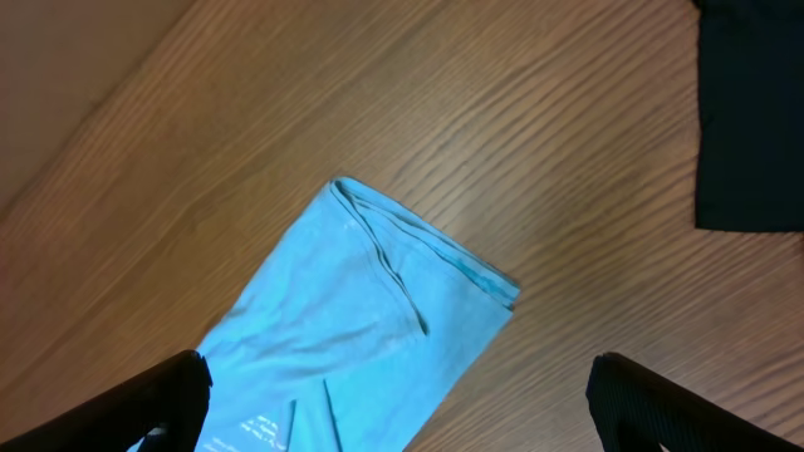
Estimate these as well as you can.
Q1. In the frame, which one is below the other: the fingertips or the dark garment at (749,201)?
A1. the fingertips

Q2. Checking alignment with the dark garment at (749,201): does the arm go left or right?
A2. right

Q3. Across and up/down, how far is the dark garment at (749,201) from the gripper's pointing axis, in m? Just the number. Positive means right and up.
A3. 0.245, -0.032

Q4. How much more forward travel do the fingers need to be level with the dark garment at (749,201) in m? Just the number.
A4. 0.194

